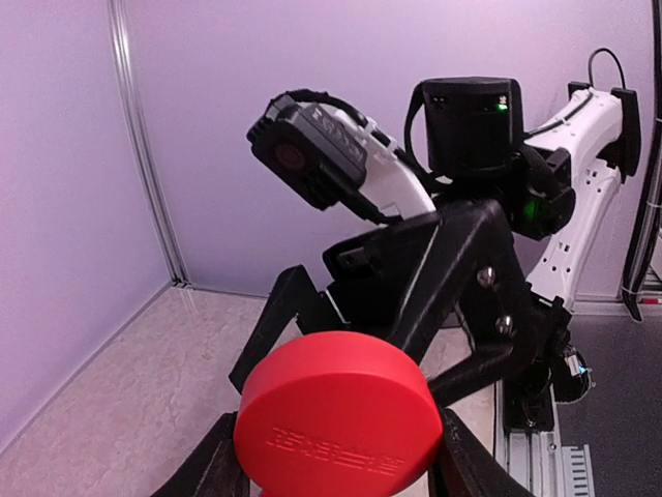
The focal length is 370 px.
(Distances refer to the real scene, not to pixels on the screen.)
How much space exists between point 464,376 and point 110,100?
811mm

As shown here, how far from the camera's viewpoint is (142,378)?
21.59 inches

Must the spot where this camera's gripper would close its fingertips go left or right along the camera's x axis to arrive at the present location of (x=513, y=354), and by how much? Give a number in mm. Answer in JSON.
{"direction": "right", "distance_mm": 74}

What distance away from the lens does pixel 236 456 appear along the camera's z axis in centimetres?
7.9

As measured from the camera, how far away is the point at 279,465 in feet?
0.260

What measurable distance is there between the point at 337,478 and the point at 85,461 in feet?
1.771

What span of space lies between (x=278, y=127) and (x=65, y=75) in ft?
2.193

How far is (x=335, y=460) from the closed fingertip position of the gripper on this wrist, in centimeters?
1.5

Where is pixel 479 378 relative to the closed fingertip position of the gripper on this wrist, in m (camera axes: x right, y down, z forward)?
(0.059, 0.002, 0.040)

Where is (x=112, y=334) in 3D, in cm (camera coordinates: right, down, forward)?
(-47.5, 18.5, 67.7)

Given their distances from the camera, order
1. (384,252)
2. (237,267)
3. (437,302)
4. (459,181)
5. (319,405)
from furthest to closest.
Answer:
(237,267) > (459,181) > (384,252) > (437,302) > (319,405)

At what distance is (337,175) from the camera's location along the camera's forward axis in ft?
0.536

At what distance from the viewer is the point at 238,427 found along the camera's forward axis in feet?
0.252

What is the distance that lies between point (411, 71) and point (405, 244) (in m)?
0.459

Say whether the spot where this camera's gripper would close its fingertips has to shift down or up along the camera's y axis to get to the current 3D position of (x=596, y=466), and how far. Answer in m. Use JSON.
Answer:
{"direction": "down", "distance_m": 0.214}

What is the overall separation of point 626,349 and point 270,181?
2.350 feet

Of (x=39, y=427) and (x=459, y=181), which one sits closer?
(x=459, y=181)

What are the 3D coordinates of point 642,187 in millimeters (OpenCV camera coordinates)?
(539, -106, 467)

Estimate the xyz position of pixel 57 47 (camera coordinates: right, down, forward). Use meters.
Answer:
(-0.520, -0.382, 0.478)

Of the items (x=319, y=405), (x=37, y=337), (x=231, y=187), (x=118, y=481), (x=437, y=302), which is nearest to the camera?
(x=319, y=405)

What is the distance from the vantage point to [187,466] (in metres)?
0.065

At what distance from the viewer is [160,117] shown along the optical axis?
2.286 ft

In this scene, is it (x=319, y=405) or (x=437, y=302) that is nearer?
(x=319, y=405)

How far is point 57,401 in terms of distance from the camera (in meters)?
0.489

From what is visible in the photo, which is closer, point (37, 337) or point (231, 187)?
point (37, 337)

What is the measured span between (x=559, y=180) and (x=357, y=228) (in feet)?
1.582

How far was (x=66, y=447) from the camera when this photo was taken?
0.404 meters
